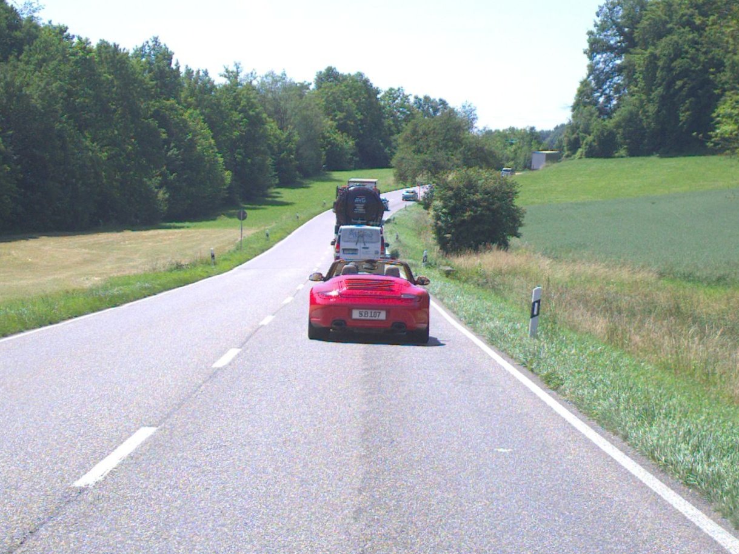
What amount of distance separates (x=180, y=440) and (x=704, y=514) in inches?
192

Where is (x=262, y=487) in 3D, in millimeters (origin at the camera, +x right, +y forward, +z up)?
(-667, 12991, -1302)

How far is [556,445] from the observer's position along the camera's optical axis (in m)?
16.2

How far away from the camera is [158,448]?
15.1 meters

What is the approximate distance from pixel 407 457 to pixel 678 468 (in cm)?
195

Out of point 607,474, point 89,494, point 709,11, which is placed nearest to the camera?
point 89,494

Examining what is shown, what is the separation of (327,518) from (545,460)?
3.81 metres

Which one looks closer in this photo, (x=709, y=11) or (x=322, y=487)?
(x=322, y=487)

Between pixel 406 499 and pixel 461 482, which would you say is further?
pixel 461 482

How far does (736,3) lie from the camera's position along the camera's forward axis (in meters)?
58.3

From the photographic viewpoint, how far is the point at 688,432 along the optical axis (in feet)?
50.8

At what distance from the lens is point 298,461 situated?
14.4 m

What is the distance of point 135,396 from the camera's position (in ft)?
65.3

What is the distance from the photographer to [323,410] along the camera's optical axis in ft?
61.9

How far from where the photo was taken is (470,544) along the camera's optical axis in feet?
34.9

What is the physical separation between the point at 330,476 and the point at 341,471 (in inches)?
16.9

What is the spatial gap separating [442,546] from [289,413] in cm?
803

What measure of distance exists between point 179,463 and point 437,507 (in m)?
2.76

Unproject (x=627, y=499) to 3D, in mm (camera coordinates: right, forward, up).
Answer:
(1608, 12926, -1376)

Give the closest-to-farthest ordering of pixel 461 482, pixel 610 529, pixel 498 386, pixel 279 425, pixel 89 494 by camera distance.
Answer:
1. pixel 610 529
2. pixel 89 494
3. pixel 461 482
4. pixel 279 425
5. pixel 498 386

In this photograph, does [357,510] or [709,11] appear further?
[709,11]

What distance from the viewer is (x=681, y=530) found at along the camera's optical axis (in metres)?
11.5

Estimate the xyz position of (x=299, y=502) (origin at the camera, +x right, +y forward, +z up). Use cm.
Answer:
(-41, 1217, -131)
